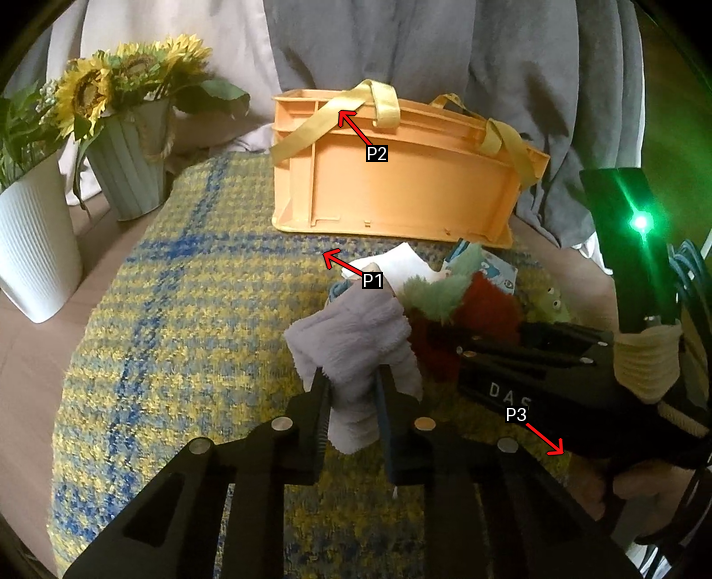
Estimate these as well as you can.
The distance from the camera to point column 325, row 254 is 25.5 cm.
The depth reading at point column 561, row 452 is 13.6 cm.
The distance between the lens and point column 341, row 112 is 17.6 cm.
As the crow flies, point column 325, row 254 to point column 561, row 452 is 26.8 cm.
